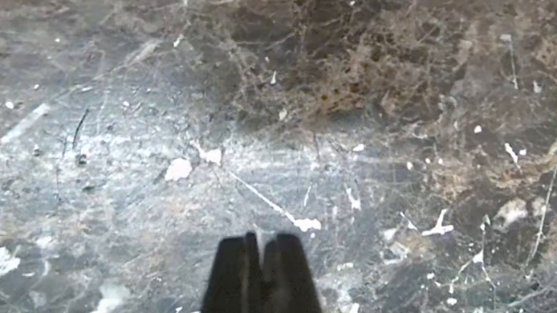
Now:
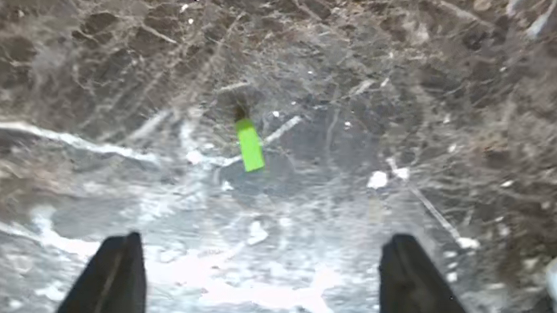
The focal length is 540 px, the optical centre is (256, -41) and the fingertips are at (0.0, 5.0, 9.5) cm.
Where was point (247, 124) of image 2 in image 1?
out of view
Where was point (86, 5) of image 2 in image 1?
out of view
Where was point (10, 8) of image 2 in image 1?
out of view
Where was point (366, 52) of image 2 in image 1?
[145, 1]
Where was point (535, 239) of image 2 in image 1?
[396, 206]
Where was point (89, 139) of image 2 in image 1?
out of view
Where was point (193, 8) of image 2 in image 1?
out of view
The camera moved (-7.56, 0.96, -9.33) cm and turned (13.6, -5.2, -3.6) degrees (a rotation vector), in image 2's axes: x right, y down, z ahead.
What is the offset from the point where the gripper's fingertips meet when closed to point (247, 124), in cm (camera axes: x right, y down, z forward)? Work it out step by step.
Match in image 1: out of view, so can't triangulate
Depth ≈ 24.1 cm
Right of the camera ≈ -0.4 cm
Down from the camera ≈ 6.9 cm
From the fingertips = (right, down, depth) - fingertips = (-0.4, 6.9, 24.1) - (0.0, 5.0, 9.5) = (-0.4, 1.9, 14.6) cm
Would the fingertips close on that exact spot? no
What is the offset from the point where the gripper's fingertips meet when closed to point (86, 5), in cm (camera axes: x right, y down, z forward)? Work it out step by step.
Match in image 1: out of view, so can't triangulate
Depth ≈ 24.3 cm
Right of the camera ≈ -7.7 cm
Down from the camera ≈ 1.9 cm
From the fingertips = (right, down, depth) - fingertips = (-7.7, 1.9, 24.3) - (0.0, 5.0, 9.5) = (-7.7, -3.1, 14.8) cm
Would the fingertips close on that exact spot? no
